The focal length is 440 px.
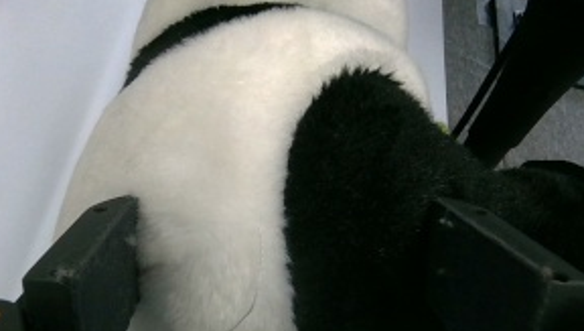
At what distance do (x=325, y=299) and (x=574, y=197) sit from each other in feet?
0.183

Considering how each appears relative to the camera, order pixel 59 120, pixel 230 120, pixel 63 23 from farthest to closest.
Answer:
pixel 63 23
pixel 59 120
pixel 230 120

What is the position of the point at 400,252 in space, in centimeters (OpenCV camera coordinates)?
(2.2, 1.8, 9.4)

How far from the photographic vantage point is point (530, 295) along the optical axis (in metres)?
0.068

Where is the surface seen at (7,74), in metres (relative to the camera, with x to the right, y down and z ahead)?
(-0.170, -0.055, 0.248)

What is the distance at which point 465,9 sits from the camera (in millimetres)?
1397

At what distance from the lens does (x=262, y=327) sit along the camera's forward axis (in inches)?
3.71

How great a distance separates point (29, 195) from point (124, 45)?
0.372ft

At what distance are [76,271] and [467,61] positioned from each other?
4.484ft

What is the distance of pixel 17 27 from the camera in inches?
10.42

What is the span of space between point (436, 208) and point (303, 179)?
2.8cm

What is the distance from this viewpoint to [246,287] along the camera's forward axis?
3.71 inches

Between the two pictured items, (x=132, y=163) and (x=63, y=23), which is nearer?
(x=132, y=163)

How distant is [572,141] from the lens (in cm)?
122.1

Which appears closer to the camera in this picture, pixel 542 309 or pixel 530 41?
pixel 542 309

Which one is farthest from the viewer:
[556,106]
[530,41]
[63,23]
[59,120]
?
[556,106]

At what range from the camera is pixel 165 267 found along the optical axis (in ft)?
0.317

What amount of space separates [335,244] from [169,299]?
39 mm

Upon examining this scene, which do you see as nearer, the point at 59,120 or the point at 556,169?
the point at 59,120

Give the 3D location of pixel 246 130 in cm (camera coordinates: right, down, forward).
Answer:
(-1.0, -0.8, 9.9)

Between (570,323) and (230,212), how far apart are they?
0.063m

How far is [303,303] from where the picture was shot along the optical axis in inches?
3.70

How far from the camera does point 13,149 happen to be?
0.748 ft
